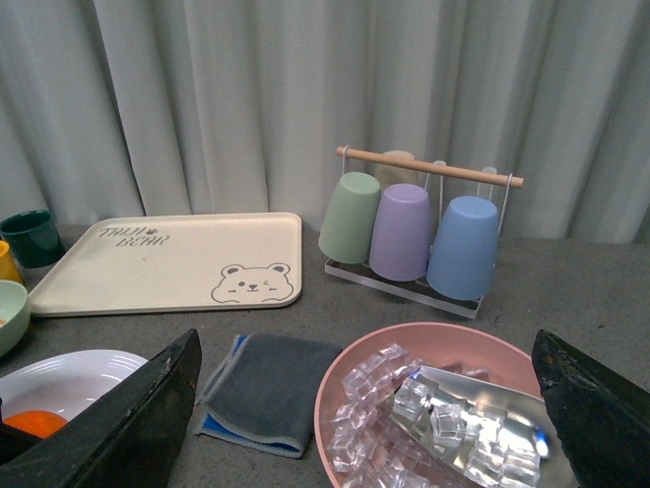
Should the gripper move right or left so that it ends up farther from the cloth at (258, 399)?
right
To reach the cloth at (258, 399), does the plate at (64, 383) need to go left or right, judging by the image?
right
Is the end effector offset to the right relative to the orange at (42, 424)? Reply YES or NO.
YES
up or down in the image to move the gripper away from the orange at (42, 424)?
up
